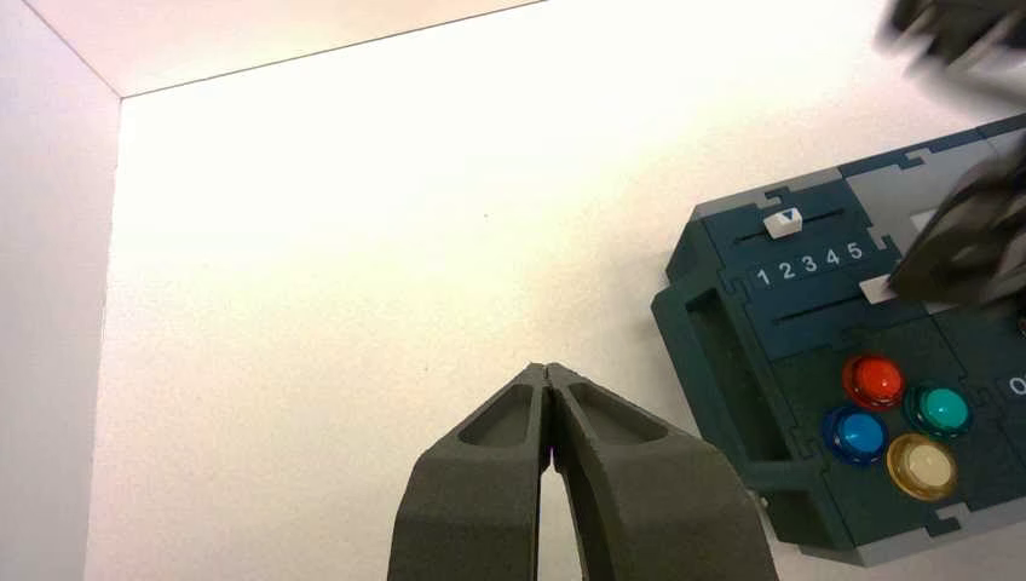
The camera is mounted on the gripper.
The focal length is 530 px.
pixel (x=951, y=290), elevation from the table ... 0.151 m.
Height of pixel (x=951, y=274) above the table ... 0.158 m.
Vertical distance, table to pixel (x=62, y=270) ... 0.047 m.
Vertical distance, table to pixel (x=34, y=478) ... 0.046 m.
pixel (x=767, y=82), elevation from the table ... 0.000 m.
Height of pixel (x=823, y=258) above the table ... 0.088 m.
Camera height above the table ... 0.390 m.
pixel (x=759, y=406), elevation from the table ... 0.075 m.
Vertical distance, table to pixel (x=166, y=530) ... 0.000 m.
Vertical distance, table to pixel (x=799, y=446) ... 0.088 m.
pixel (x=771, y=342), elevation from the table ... 0.088 m.
